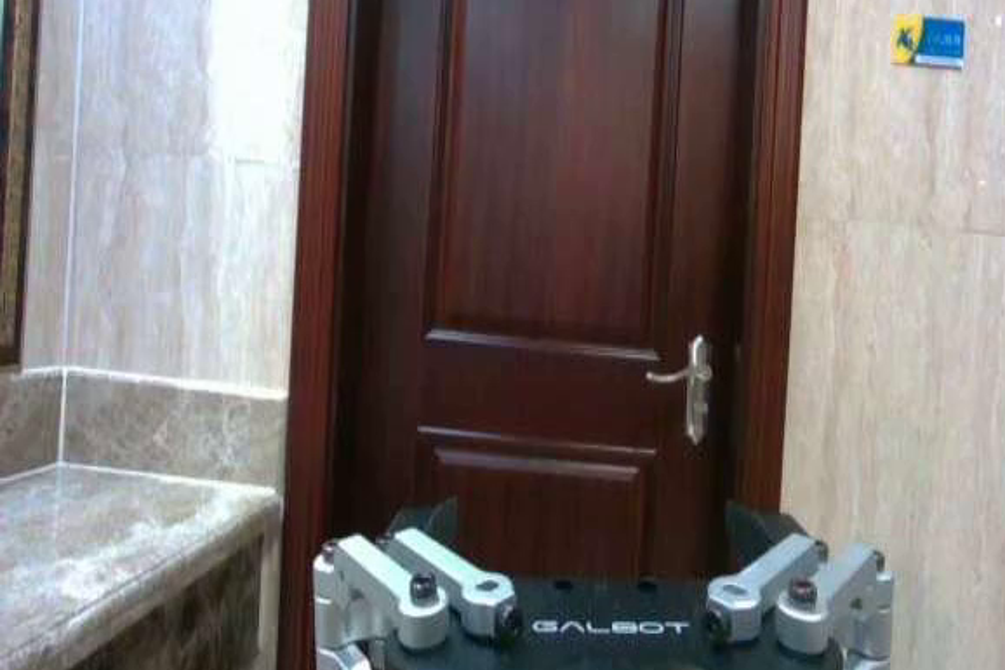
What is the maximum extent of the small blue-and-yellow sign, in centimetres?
12.3

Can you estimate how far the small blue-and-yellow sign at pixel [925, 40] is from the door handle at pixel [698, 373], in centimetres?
57.5

